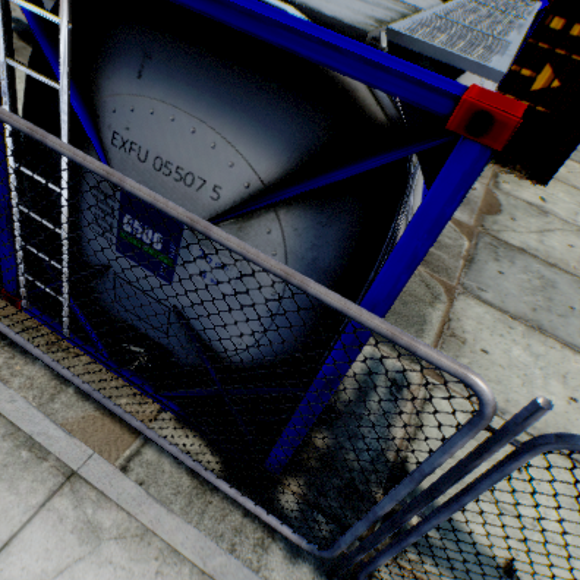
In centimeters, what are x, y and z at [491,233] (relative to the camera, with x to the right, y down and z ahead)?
(321, -91, 823)

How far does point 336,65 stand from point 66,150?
54.7 inches

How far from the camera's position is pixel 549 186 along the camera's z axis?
10.7 metres

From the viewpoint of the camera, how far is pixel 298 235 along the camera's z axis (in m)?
2.59

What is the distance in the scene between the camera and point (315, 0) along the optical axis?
2.65m

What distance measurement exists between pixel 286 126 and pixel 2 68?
182 centimetres

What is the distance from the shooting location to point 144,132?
101 inches

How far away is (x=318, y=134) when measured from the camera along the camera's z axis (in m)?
2.34

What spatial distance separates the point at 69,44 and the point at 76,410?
103 inches

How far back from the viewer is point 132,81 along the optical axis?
2.50 m

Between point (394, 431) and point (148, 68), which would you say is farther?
point (394, 431)

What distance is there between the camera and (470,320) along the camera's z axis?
6.23 metres

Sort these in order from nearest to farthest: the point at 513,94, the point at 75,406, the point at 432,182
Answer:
the point at 432,182 < the point at 75,406 < the point at 513,94

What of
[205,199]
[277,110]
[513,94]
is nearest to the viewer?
[277,110]

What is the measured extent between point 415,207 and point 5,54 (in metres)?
2.57

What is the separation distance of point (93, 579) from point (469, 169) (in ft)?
10.3

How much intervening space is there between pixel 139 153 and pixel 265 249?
3.01 ft

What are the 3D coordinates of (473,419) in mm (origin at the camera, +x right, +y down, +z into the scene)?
(769, 559, 2134)

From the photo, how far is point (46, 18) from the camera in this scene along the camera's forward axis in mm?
2475

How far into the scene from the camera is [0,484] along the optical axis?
298cm

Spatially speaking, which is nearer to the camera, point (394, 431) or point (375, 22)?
point (375, 22)

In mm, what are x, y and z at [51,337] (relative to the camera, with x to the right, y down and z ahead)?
(-2152, 430, 3958)

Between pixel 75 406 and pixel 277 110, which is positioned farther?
pixel 75 406
